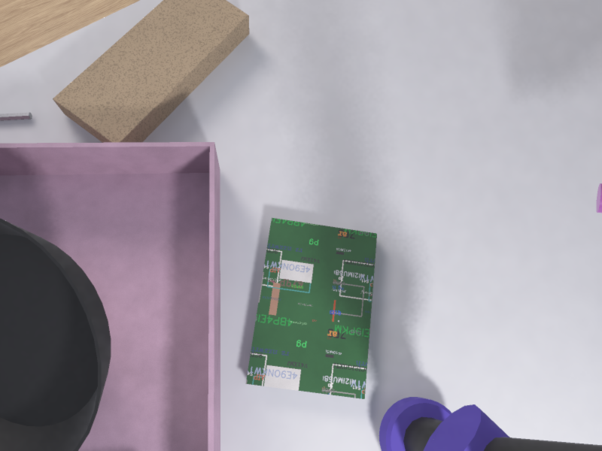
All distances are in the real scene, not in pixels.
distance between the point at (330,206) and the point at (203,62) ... 251 mm
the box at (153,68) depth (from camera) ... 555 mm
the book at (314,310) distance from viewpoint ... 503 mm
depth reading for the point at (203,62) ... 569 mm
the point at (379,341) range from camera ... 516 mm
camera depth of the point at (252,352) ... 483 mm
